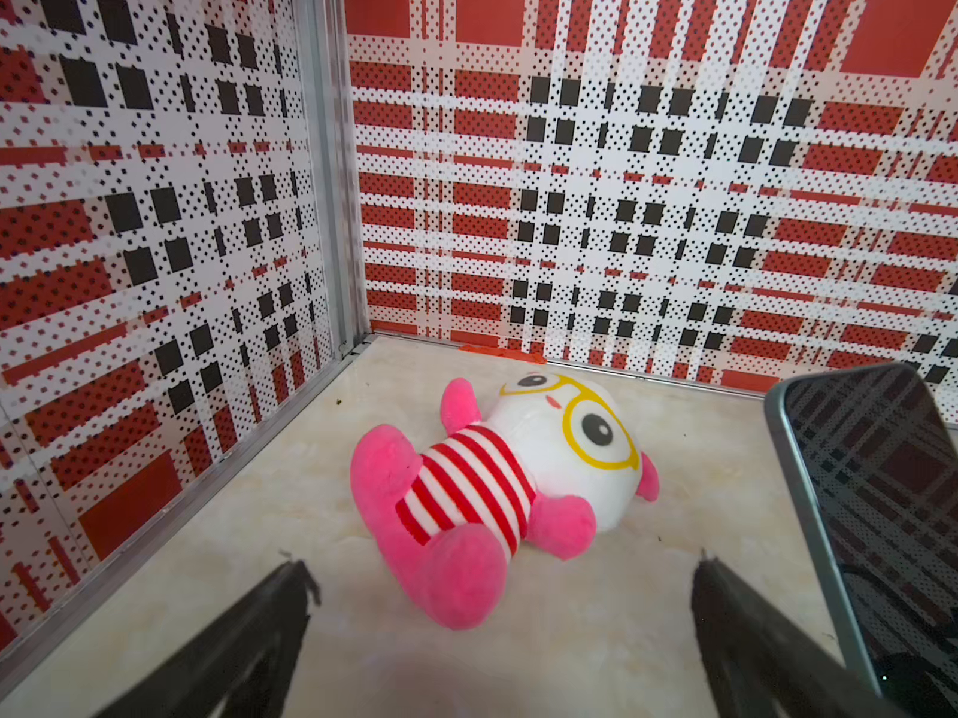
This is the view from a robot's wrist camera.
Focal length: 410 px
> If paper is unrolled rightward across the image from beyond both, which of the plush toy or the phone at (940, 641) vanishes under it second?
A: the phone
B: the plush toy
A
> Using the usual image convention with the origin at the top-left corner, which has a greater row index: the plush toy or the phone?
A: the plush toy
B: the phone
B
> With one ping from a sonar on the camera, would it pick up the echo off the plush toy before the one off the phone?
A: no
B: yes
A
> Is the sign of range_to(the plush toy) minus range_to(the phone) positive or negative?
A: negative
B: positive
B
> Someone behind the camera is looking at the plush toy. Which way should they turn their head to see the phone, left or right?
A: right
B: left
A
